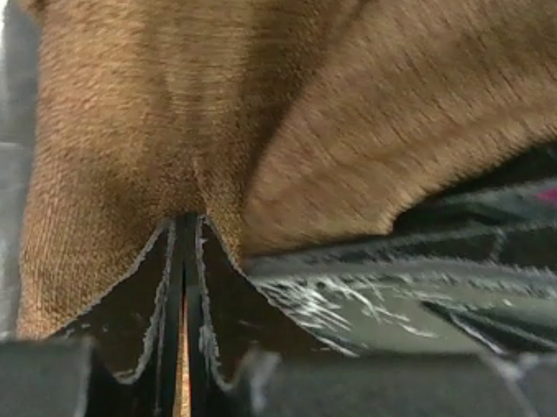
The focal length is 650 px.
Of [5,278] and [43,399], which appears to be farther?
[5,278]

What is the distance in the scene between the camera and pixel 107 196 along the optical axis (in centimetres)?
12.4

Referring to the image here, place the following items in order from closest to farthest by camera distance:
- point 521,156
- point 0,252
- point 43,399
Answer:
point 43,399
point 521,156
point 0,252

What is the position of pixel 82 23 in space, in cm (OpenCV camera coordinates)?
(-3.2, -3.1, 10.2)

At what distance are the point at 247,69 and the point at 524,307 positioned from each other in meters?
0.065

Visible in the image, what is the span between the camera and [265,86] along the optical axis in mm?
130

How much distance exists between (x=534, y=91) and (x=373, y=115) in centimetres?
2.6

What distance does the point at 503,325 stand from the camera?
0.104 meters

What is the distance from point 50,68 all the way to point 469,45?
0.232 ft

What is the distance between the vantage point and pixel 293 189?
0.396ft

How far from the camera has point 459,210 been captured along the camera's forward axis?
103 millimetres

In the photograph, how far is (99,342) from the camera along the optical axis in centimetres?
7.8

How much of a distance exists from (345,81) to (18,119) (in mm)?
61

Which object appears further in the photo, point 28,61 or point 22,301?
point 22,301

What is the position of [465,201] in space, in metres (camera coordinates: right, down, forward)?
(0.028, -0.001, 0.103)

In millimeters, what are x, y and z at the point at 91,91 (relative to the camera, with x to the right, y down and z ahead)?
(-33, -21, 110)

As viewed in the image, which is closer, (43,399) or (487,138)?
(43,399)

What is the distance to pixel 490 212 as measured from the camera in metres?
0.099

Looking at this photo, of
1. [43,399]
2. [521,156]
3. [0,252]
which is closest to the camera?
[43,399]

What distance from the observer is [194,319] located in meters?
0.092

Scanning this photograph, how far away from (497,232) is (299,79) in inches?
2.02

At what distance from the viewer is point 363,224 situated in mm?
109

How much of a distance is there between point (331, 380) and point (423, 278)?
0.068 metres
